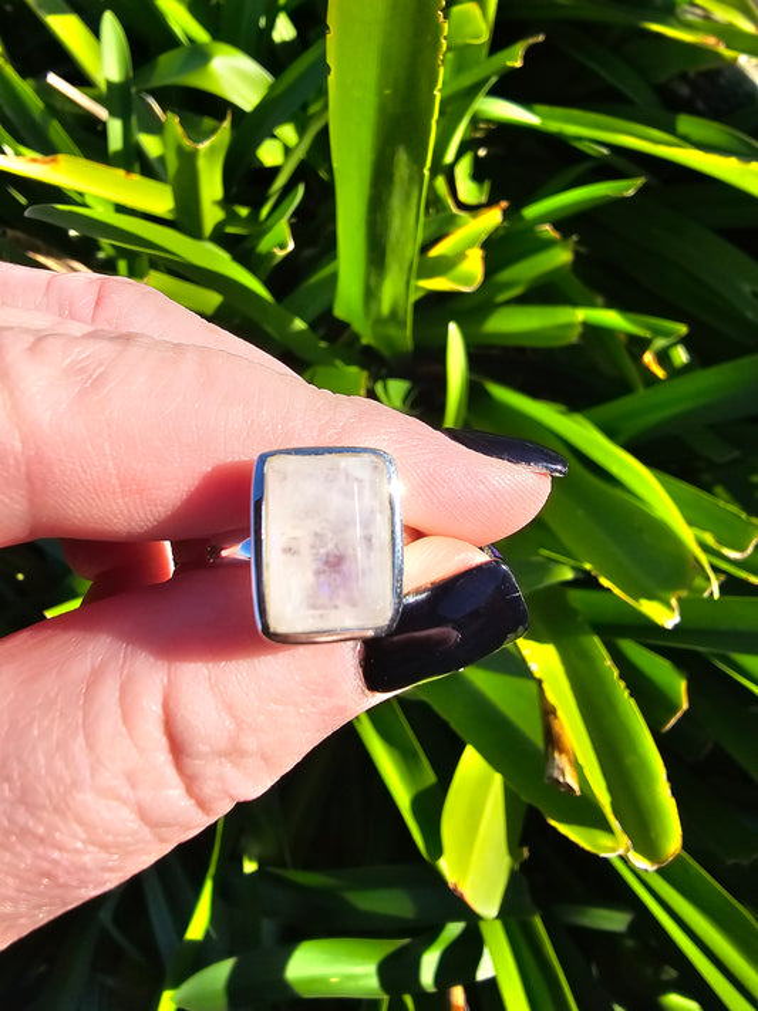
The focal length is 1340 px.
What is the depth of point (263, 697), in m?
0.13
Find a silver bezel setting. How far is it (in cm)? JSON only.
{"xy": [263, 548], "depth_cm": 11.6}
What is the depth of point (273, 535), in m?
0.12
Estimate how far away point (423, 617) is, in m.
0.13
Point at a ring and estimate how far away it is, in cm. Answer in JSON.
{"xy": [326, 543], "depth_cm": 11.8}
